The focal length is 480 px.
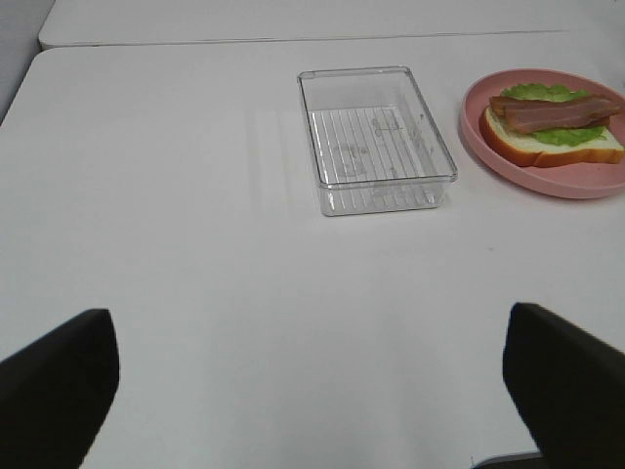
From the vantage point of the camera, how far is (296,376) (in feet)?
1.216

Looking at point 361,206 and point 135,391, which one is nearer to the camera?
point 135,391

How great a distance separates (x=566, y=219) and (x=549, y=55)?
32.1 cm

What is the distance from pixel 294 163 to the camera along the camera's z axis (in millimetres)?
529

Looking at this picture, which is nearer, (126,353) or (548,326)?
(548,326)

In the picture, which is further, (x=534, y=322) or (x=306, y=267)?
(x=306, y=267)

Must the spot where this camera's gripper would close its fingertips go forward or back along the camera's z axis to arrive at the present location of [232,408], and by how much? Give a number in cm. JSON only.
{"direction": "forward", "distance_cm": 23.3}

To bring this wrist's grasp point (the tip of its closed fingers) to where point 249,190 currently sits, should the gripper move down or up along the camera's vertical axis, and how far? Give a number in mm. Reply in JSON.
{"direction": "up", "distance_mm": 56}

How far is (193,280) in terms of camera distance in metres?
0.425

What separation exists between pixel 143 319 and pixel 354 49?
47.9 centimetres

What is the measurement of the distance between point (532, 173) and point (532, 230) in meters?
0.061

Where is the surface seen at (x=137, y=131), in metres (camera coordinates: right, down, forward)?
(-0.199, -0.094, 0.557)

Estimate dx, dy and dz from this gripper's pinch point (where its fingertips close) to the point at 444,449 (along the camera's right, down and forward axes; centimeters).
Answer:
(9.4, 13.3, 21.8)

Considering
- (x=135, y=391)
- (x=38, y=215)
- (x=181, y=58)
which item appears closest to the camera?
(x=135, y=391)

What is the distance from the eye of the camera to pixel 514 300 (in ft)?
1.383

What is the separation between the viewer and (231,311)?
0.406m

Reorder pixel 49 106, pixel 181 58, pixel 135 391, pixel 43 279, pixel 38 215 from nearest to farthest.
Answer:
pixel 135 391
pixel 43 279
pixel 38 215
pixel 49 106
pixel 181 58

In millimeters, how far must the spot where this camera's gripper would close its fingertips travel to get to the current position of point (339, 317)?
291

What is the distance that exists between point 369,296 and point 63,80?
0.480 metres

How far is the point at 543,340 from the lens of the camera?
0.104 m

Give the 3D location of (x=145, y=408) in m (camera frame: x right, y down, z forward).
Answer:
(-0.119, 0.142, 0.352)

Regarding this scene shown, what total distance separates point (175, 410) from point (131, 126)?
13.38 inches

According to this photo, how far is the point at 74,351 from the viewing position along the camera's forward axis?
100mm

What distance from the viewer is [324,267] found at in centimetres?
43.9

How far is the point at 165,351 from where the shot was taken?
382mm

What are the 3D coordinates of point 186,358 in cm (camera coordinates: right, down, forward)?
(-9.7, 11.3, 37.8)

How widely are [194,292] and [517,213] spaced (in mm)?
324
